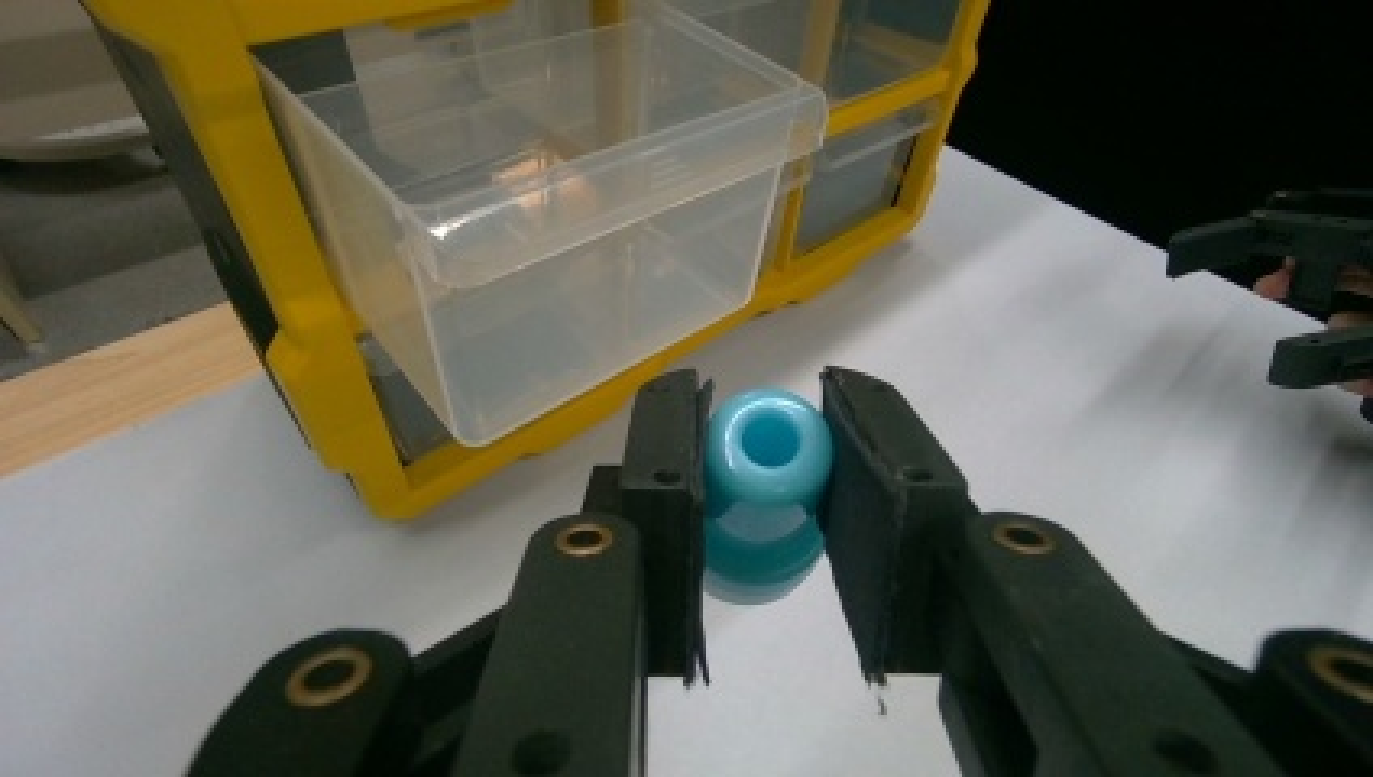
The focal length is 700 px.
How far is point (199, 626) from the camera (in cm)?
27.1
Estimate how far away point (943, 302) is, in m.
0.447
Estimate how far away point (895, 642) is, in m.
0.078
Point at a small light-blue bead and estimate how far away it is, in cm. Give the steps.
Position in the image: (769, 487)
Edge pixels: (762, 601), (771, 391)
Size in the image = √((771 - 762)² + (601 - 391)²) = 210 px
True size ≈ 2.9 cm
Distance from the camera = focal length × true size / size in the image = 700 × 2.9 / 210 = 9.7 cm
